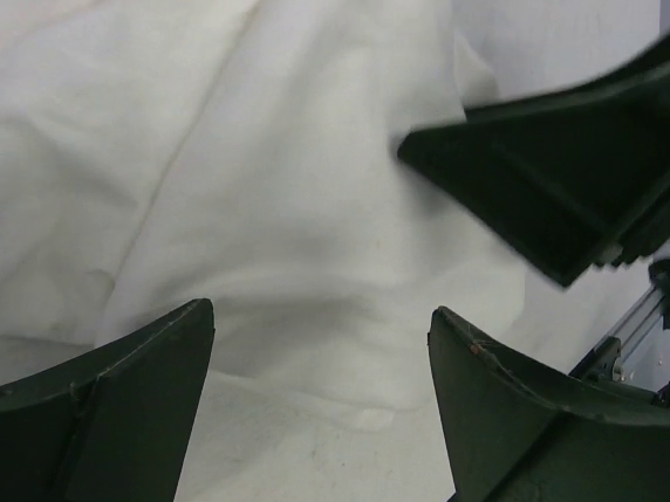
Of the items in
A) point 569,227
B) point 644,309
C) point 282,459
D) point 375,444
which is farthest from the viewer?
point 644,309

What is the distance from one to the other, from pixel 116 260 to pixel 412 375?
0.532 ft

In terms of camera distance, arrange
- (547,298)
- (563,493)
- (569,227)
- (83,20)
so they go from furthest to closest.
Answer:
(547,298), (569,227), (83,20), (563,493)

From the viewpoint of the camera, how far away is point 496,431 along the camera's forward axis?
0.09m

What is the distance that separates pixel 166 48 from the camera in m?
0.16

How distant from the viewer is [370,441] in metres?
0.26

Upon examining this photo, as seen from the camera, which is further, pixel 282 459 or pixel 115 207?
pixel 282 459

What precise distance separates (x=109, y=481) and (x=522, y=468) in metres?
0.07

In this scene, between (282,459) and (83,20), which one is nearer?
(83,20)

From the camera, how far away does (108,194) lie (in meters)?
0.15

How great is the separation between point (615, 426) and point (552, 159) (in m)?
0.14

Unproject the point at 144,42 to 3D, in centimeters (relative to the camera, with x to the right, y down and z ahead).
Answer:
(-6.6, -7.2, 16.0)

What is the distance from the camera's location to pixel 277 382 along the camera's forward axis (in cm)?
20.6

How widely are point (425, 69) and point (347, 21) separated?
0.05 m

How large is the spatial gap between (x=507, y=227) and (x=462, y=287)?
0.08 meters

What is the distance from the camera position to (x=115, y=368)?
0.09 m

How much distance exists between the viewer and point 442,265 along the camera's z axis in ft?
0.79

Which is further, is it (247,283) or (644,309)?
(644,309)

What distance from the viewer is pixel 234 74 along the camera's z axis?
0.17 m

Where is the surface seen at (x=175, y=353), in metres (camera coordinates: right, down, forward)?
(-0.040, 0.026, 0.116)

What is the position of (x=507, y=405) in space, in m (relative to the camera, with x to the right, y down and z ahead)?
(0.030, 0.027, 0.080)

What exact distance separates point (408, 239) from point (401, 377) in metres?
0.07

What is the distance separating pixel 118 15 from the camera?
0.15 m
